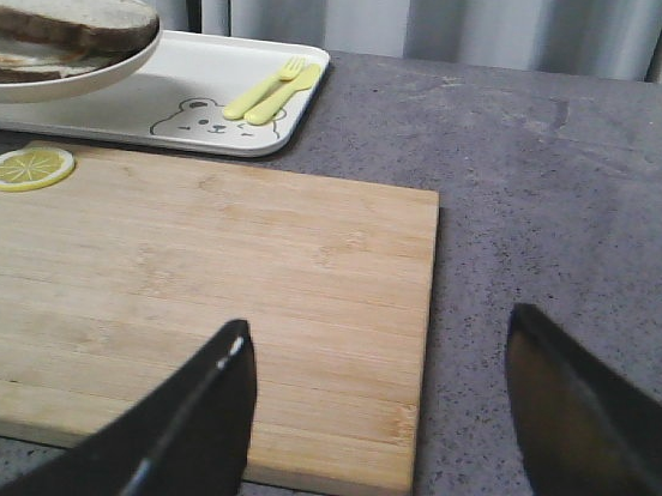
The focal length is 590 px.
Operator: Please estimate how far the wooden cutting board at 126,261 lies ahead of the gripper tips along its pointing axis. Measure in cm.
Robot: Only counting the approach direction, the wooden cutting board is forward of the fingertip plane by 22.0cm.
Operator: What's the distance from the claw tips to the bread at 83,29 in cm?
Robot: The bread at 83,29 lies roughly 42.5cm from the fingertips.
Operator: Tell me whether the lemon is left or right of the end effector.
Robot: In the photo, the lemon is found to the left of the gripper.
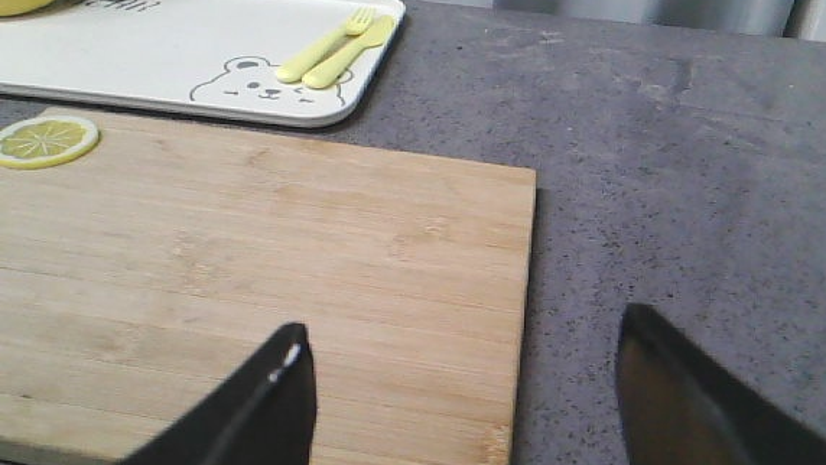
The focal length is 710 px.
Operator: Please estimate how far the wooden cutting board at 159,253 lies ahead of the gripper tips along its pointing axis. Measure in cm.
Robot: Only counting the approach direction, the wooden cutting board is forward of the fingertip plane by 22.1cm.
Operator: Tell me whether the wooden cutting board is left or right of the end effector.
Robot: In the photo, the wooden cutting board is found to the left of the gripper.
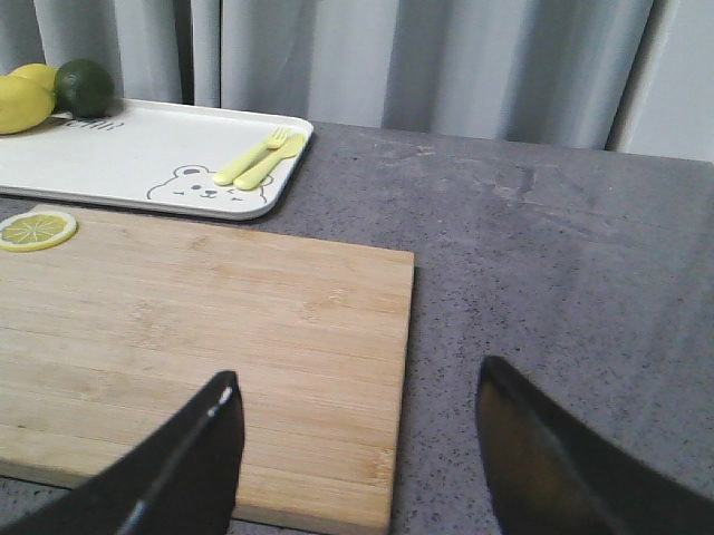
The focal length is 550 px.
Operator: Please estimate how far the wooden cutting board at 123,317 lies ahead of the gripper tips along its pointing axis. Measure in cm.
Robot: Only counting the approach direction, the wooden cutting board is forward of the fingertip plane by 22.2cm.
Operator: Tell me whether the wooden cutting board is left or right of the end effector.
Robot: In the photo, the wooden cutting board is found to the left of the gripper.
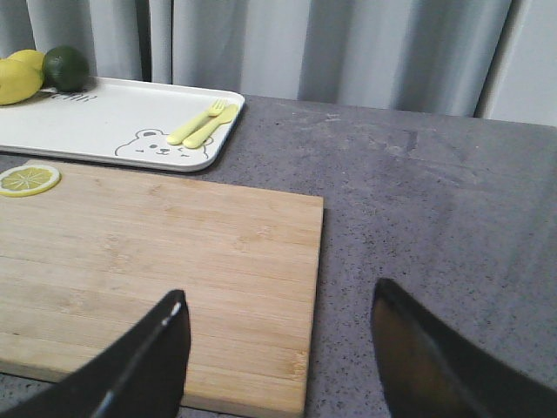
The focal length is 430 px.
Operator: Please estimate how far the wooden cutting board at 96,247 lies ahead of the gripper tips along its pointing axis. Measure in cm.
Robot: Only counting the approach direction, the wooden cutting board is forward of the fingertip plane by 22.1cm.
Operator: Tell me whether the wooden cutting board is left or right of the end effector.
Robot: In the photo, the wooden cutting board is found to the left of the gripper.
